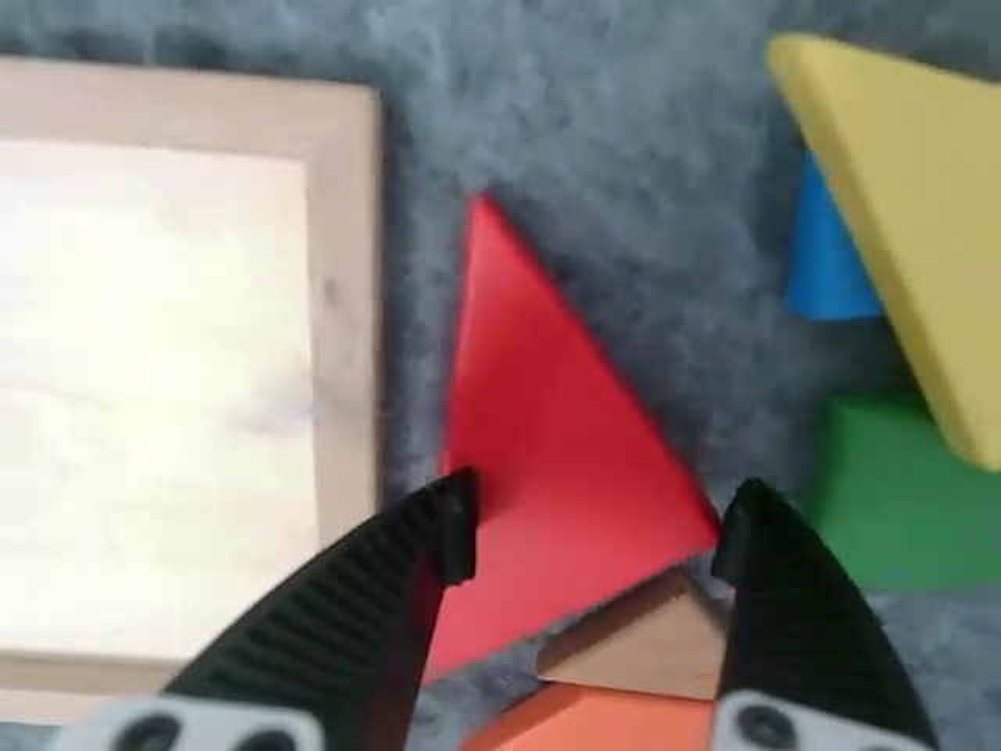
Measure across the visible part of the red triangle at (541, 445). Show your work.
Real span ≈ 3.8 cm
Opposite edges: (446, 437), (680, 458)
Apparent span = √((680 − 446)² + (458 − 437)²) = 235 px
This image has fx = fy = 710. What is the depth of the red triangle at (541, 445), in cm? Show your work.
Depth = focal length × real span ÷ apparent span = 710 × 3.8 ÷ 235 = 11.5 cm
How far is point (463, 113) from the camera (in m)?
0.102
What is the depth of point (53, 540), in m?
0.135
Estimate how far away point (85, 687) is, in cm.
14.0
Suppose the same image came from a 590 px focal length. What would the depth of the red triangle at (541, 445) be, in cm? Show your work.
Depth = focal length × real span ÷ apparent span = 590 × 3.8 ÷ 235 = 9.5 cm
